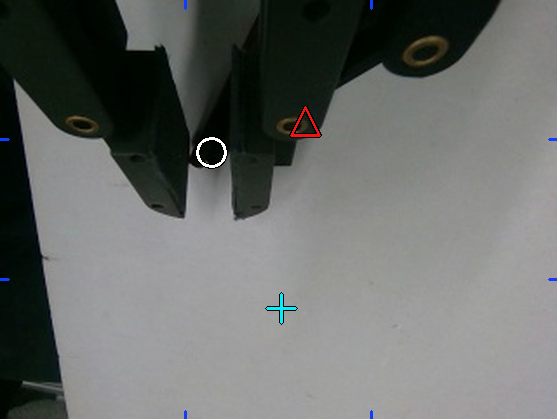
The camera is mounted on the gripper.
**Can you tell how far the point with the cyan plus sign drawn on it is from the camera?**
That's 14 cm.

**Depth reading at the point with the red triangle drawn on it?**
Estimated at 6 cm.

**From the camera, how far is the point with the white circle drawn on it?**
The point with the white circle drawn on it sits about 10 cm away.

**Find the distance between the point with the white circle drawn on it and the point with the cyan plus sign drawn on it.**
7 cm or so.

